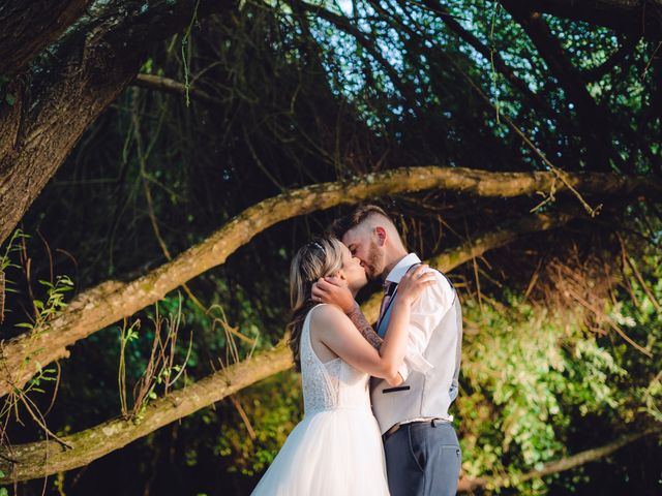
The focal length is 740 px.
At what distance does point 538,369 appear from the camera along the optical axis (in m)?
6.14

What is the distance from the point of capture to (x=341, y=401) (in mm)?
2979

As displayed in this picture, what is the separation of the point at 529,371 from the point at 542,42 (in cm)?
288

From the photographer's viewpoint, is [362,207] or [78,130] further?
[362,207]

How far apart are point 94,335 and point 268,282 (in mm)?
1932

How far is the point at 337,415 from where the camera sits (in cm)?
294

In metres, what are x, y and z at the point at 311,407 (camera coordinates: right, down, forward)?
(-0.08, 0.66, 3.06)

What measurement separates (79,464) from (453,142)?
3443 mm

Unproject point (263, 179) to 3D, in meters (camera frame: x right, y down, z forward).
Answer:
(-0.55, -0.55, 6.00)

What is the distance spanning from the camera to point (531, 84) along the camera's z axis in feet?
17.4

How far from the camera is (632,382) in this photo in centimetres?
669

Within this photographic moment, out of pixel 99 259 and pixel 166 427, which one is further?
pixel 166 427

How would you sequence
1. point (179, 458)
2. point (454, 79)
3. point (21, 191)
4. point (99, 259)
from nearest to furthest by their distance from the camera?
point (21, 191), point (454, 79), point (99, 259), point (179, 458)

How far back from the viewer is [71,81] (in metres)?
2.90

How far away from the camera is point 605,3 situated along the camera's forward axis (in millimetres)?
3170

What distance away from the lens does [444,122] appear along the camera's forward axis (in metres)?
5.38

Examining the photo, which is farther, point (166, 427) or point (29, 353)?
point (166, 427)

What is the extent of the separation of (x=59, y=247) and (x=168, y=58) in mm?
2007

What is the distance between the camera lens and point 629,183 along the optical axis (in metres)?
4.88

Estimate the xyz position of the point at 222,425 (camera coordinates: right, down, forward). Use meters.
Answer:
(-1.08, 1.78, 7.44)

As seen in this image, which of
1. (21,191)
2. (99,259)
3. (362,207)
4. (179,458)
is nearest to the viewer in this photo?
(21,191)

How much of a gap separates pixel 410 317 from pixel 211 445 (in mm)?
5069

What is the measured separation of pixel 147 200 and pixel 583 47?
11.2 feet
